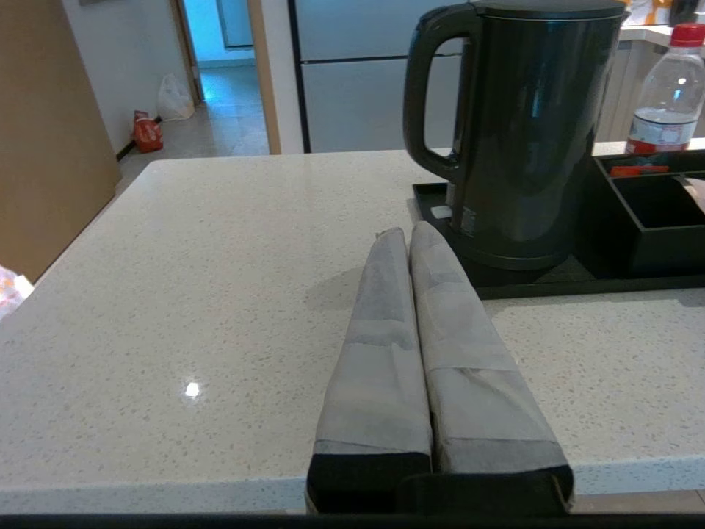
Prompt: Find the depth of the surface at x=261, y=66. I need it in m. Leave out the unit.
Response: 2.123

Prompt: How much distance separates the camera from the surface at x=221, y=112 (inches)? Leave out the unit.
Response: 178.0

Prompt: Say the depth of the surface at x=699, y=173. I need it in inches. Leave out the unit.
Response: 19.6

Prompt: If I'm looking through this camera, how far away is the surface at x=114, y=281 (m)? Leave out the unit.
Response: 0.524

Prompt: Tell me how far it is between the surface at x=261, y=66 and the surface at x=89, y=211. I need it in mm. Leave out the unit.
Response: 1304

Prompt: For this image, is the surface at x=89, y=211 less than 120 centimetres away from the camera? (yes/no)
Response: No

